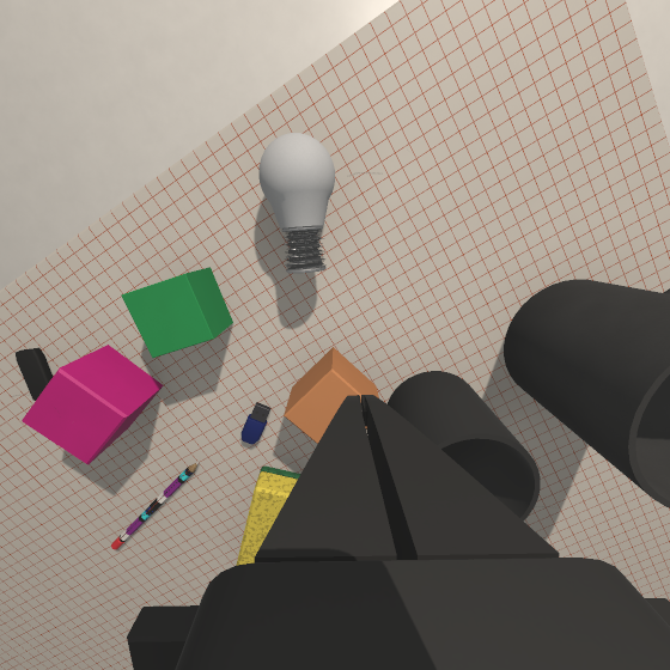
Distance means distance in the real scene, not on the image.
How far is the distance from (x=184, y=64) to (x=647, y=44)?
48.65 inches

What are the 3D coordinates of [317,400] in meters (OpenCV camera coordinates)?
(-0.011, 0.040, 0.212)

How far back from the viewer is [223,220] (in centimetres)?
22.5

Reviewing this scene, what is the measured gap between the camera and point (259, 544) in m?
0.267

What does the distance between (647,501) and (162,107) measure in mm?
1267

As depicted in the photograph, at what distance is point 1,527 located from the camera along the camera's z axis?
0.298 m

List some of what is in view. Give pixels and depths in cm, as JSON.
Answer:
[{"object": "cube", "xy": [178, 311], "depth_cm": 20.1}, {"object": "USB stick", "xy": [255, 424], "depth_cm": 25.8}, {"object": "block", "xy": [324, 393], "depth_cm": 21.1}, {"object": "mug", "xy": [466, 419], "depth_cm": 18.7}, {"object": "pencil", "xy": [154, 506], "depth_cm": 28.2}, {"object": "bulb", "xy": [298, 195], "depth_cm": 18.4}]

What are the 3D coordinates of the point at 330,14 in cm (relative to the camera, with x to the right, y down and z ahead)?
(-1.1, -83.6, 89.5)

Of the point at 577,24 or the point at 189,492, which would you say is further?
the point at 189,492

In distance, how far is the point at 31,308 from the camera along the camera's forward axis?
0.243m

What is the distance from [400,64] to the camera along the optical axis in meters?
0.200

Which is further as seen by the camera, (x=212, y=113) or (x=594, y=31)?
(x=212, y=113)

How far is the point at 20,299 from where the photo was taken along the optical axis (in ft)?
0.792

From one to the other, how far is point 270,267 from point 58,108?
3.899 ft

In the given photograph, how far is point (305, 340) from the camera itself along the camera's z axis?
0.248 metres

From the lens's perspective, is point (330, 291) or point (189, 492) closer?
point (330, 291)

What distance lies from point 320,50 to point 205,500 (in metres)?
1.100

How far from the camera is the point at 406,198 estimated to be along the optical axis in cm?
22.0
